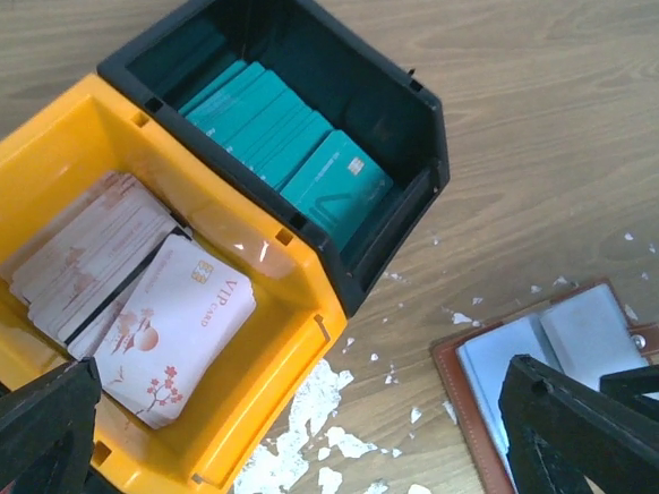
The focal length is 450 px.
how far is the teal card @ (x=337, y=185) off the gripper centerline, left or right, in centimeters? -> 2.8 centimeters to the right
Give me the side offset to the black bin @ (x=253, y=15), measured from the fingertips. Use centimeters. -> 2.7 centimeters to the left
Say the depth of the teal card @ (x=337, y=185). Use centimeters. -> 29.5 centimeters
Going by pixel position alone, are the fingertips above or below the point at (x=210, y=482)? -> above
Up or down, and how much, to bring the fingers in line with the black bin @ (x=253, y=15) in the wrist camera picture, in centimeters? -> 7.2 centimeters up
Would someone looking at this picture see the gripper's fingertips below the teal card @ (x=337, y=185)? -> yes
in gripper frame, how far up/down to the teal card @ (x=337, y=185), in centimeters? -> 3.0 centimeters down
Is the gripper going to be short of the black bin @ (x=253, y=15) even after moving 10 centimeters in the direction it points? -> yes
